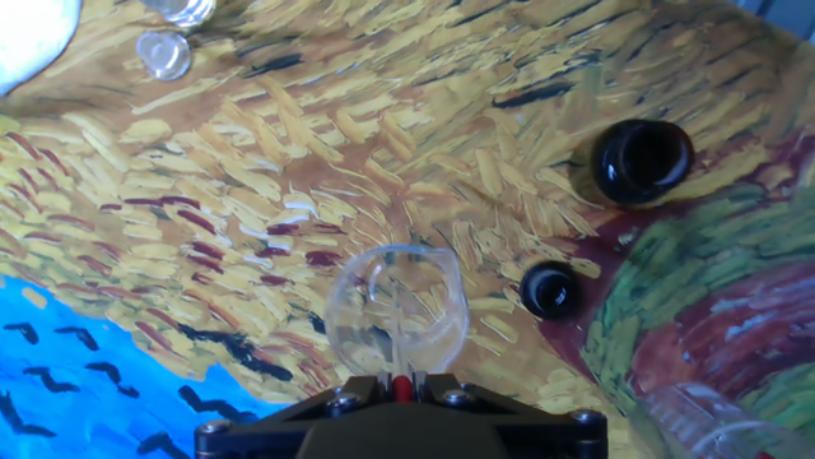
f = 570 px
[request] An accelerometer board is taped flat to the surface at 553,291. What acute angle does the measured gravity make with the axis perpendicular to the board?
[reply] ~16 degrees
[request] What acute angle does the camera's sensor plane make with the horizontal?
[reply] ~3 degrees
